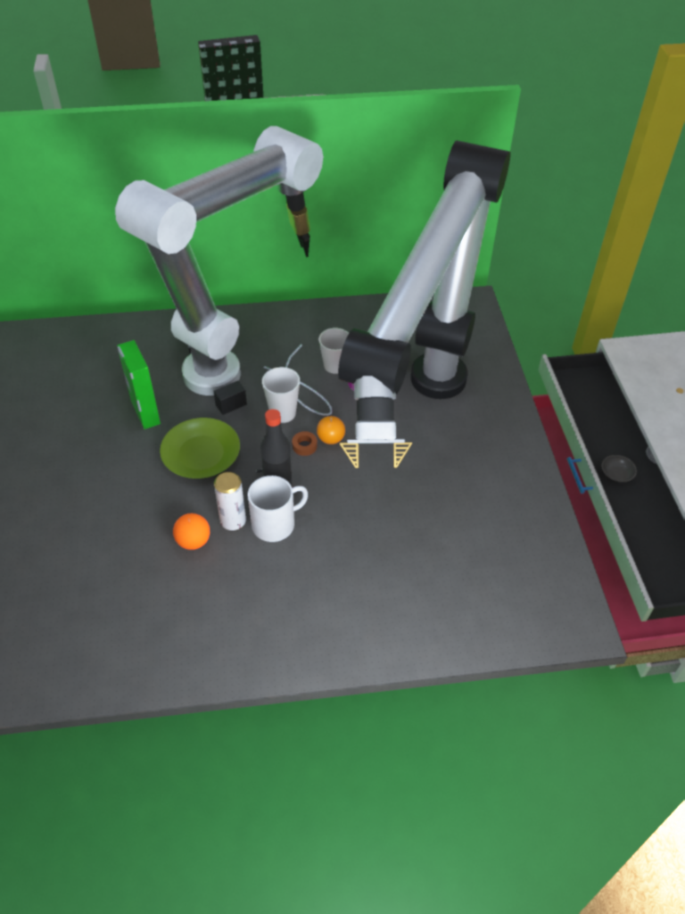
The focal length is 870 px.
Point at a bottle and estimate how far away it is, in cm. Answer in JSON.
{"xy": [276, 448], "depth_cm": 174.3}
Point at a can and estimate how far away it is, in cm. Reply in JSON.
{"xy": [230, 501], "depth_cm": 172.3}
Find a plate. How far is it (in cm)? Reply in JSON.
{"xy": [200, 448], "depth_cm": 193.9}
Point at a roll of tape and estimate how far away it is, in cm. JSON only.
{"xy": [304, 449], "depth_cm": 192.2}
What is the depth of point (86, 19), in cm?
478.4
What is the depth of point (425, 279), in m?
1.66
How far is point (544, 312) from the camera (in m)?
3.28
